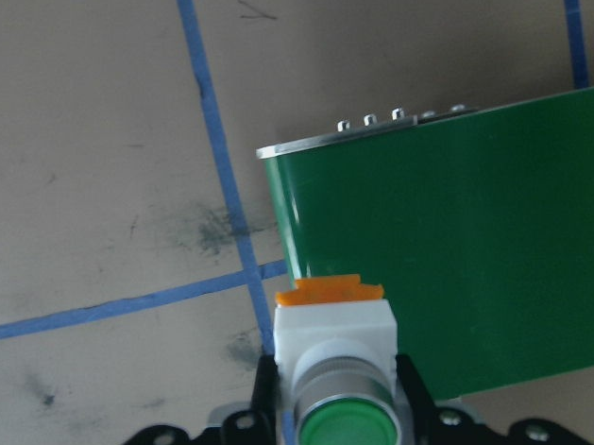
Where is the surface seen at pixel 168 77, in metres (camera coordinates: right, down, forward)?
(-0.083, -0.093, 0.283)

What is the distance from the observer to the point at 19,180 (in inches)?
11.47

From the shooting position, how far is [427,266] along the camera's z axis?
231 mm

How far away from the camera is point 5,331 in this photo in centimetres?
30.7

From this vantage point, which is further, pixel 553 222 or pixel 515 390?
pixel 515 390

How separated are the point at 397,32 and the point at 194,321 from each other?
237 mm

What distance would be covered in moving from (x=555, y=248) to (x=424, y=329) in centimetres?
8.2

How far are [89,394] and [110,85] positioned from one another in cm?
21.6

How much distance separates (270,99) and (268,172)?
0.263ft

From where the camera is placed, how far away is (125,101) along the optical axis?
28.5 cm

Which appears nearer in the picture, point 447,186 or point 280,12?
point 447,186

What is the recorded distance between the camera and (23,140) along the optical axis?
11.32 inches

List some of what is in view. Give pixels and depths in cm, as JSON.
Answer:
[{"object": "button", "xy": [332, 348], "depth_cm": 12.4}]

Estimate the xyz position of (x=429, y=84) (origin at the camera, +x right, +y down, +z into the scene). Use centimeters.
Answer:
(8.7, -9.0, 28.5)

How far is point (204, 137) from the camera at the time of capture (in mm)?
289

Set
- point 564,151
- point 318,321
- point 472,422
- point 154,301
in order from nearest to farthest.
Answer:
point 472,422, point 318,321, point 564,151, point 154,301

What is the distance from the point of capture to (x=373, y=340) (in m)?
0.13

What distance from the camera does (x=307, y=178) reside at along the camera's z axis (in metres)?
0.22
